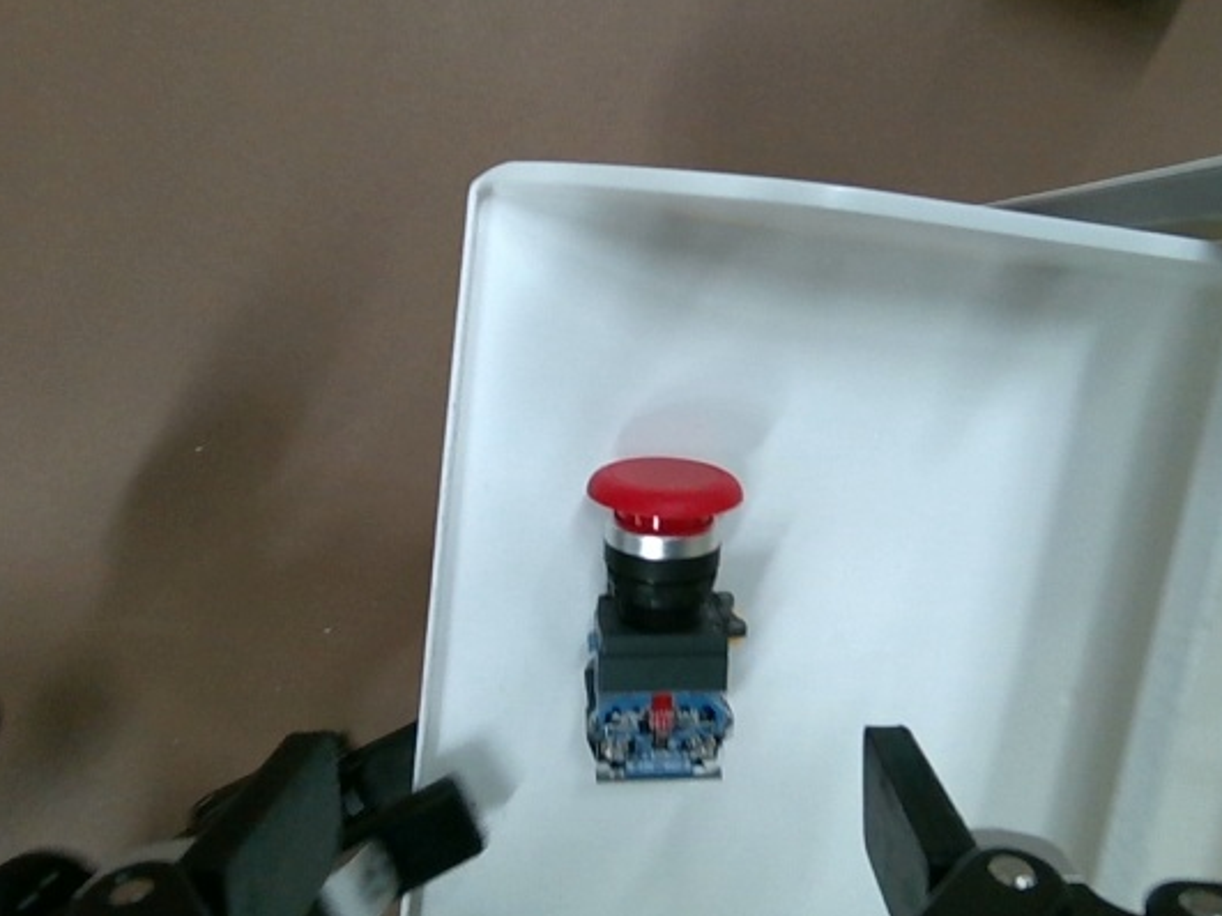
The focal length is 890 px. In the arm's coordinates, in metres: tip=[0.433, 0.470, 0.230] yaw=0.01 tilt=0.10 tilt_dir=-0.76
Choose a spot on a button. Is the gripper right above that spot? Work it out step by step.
Button: pixel (661, 613)
Spot straight below the gripper: (593, 572)
Error right in the image ≈ 0.017 m
Error up in the image ≈ -0.002 m
Image right, in the arm's axes = (cos(yaw), sin(yaw)) = (cos(0.01), sin(0.01)) = (1.000, 0.010)
Image up, in the arm's axes = (-sin(yaw), cos(yaw)) = (-0.010, 1.000)
Move = error right * image right + error up * image up = 0.017 * (1.000, 0.010) + (-0.002) * (-0.010, 1.000) = (0.017, -0.002) m
New position = tip + move = (0.433, 0.470) + (0.017, -0.002) = (0.450, 0.468) m
Length of the move = sqrt(0.017^2 + (-0.002)^2) = 0.017 m
Lined up (within 0.02 m)? 0.017 < 0.02, so yes
